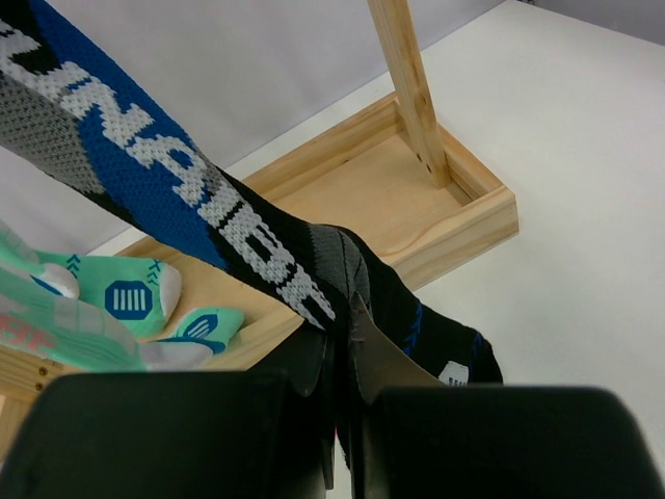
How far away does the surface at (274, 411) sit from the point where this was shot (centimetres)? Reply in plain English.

The surface at (274, 411) appears at a camera distance of 3.8 cm.

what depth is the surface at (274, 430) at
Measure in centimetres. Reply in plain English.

The distance from the camera to the surface at (274, 430) is 3.8 cm.

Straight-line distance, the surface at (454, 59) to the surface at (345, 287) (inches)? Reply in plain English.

The real-world distance between the surface at (454, 59) and the surface at (345, 287) is approximately 22.3 in.

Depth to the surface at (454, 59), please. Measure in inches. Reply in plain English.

Looking through the camera, the surface at (454, 59) is about 23.2 in away.

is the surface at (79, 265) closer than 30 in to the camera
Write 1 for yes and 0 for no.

1

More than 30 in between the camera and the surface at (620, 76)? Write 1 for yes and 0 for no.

0

